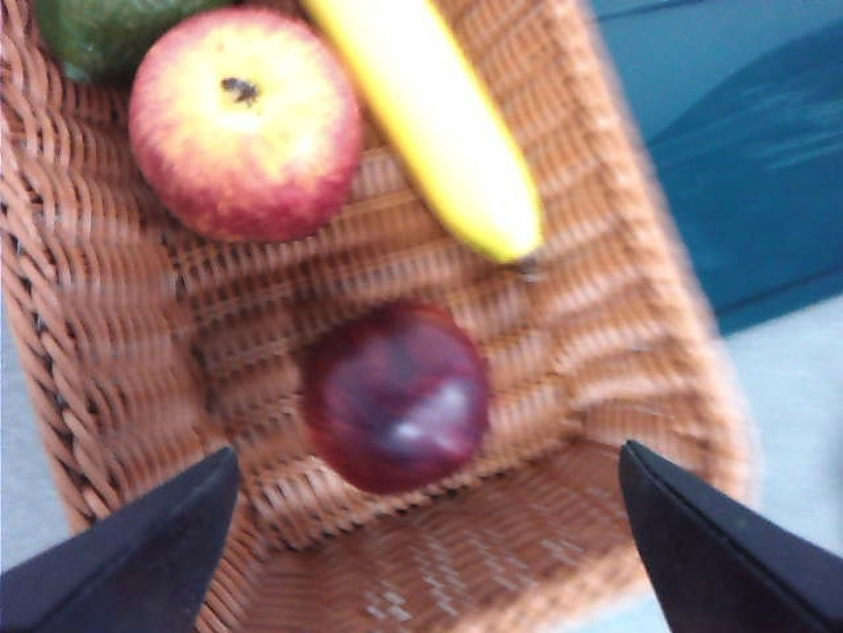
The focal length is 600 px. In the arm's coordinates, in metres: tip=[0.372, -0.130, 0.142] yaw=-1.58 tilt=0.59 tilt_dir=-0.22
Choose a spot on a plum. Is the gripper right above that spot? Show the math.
Plum: at (394, 397)
Going straight down, the gripper lands at: (412, 457)
Error right in the picture ~ -0.005 m
Error up in the picture ~ 0.017 m
Picture right, in the arm's axes = (cos(yaw), sin(yaw)) = (cos(-1.58), sin(-1.58)) = (-0.009, -1.000)
Picture up, in the arm's axes = (-sin(yaw), cos(yaw)) = (1.000, -0.009)
Move = error right * picture right + error up * picture up = -0.005 * (-0.009, -1.000) + 0.017 * (1.000, -0.009) = (0.017, 0.005) m
Goal = tip + move = (0.372, -0.130) + (0.017, 0.005) = (0.389, -0.125) m
Distance to move = sqrt(0.017**2 + 0.005**2) = 0.018 m
Lined up (within 0.02 m)? 0.018 < 0.02, so yes
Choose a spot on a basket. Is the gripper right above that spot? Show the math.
Basket: at (621, 317)
Going straight down, the gripper lands at: (412, 457)
Error right in the picture ~ 0.077 m
Error up in the picture ~ 0.048 m
Picture right, in the arm's axes = (cos(yaw), sin(yaw)) = (cos(-1.58), sin(-1.58)) = (-0.009, -1.000)
Picture up, in the arm's axes = (-sin(yaw), cos(yaw)) = (1.000, -0.009)
Move = error right * picture right + error up * picture up = 0.077 * (-0.009, -1.000) + 0.048 * (1.000, -0.009) = (0.047, -0.077) m
Goal = tip + move = (0.372, -0.130) + (0.047, -0.077) = (0.419, -0.207) m
Distance to move = sqrt(0.047**2 + (-0.077)**2) = 0.090 m
Lined up (within 0.02 m)? 0.090 >= 0.02, so no
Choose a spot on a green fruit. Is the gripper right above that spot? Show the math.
Green fruit: at (98, 28)
Going straight down, the gripper lands at: (412, 457)
Error right in the picture ~ -0.099 m
Error up in the picture ~ 0.134 m
Picture right, in the arm's axes = (cos(yaw), sin(yaw)) = (cos(-1.58), sin(-1.58)) = (-0.009, -1.000)
Picture up, in the arm's axes = (-sin(yaw), cos(yaw)) = (1.000, -0.009)
Move = error right * picture right + error up * picture up = -0.099 * (-0.009, -1.000) + 0.134 * (1.000, -0.009) = (0.135, 0.098) m
Goal = tip + move = (0.372, -0.130) + (0.135, 0.098) = (0.507, -0.032) m
Distance to move = sqrt(0.135**2 + 0.098**2) = 0.167 m
Lined up (within 0.02 m)? 0.167 >= 0.02, so no
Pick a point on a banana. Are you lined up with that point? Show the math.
Banana: at (430, 119)
Going straight down, the gripper lands at: (412, 457)
Error right in the picture ~ 0.008 m
Error up in the picture ~ 0.114 m
Picture right, in the arm's axes = (cos(yaw), sin(yaw)) = (cos(-1.58), sin(-1.58)) = (-0.009, -1.000)
Picture up, in the arm's axes = (-sin(yaw), cos(yaw)) = (1.000, -0.009)
Move = error right * picture right + error up * picture up = 0.008 * (-0.009, -1.000) + 0.114 * (1.000, -0.009) = (0.114, -0.009) m
Goal = tip + move = (0.372, -0.130) + (0.114, -0.009) = (0.486, -0.139) m
Distance to move = sqrt(0.114**2 + (-0.009)**2) = 0.114 m
Lined up (within 0.02 m)? 0.114 >= 0.02, so no
